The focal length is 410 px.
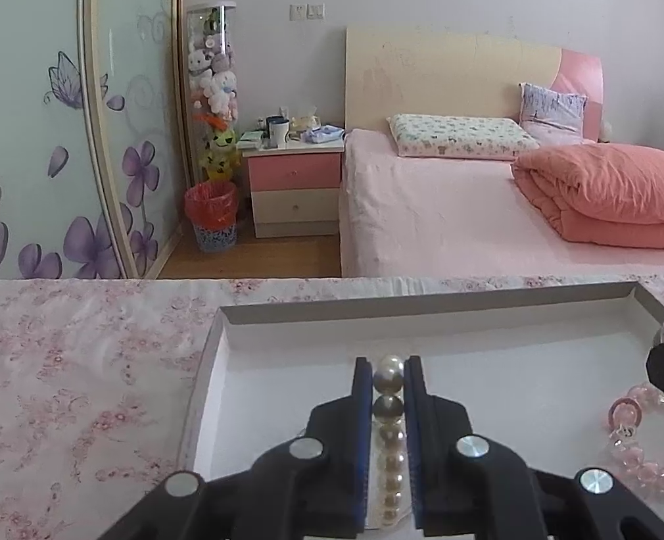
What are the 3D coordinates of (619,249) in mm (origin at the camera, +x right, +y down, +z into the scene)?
(841, -62, 973)

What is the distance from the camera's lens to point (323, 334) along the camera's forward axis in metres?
0.26

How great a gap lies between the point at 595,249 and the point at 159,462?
3.846 ft

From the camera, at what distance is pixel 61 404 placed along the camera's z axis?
22.0 centimetres

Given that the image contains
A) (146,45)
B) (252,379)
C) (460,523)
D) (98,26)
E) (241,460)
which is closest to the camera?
(460,523)

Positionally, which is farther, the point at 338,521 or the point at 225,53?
the point at 225,53

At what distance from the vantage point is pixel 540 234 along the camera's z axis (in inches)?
41.47

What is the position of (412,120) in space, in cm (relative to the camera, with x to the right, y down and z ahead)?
(36.4, -70.6, 178.0)

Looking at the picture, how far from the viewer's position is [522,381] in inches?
8.96

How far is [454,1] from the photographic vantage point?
1.67 meters

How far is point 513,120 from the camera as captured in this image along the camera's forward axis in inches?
75.00

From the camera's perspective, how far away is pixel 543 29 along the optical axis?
5.580ft

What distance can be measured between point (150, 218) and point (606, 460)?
1842 millimetres

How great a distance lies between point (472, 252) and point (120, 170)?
1.30 meters

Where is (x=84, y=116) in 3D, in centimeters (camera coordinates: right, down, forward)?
(-86.7, -51.3, 112.5)

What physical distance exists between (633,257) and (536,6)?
1580mm

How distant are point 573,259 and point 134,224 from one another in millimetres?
1585

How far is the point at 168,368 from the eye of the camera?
0.833 ft

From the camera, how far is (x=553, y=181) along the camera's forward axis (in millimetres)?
1105

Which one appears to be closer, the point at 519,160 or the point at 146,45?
the point at 519,160

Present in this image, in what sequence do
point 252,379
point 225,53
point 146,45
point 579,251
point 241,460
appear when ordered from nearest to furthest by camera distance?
point 241,460, point 252,379, point 579,251, point 146,45, point 225,53

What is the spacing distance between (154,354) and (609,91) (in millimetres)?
2639

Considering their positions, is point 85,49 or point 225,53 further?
point 225,53
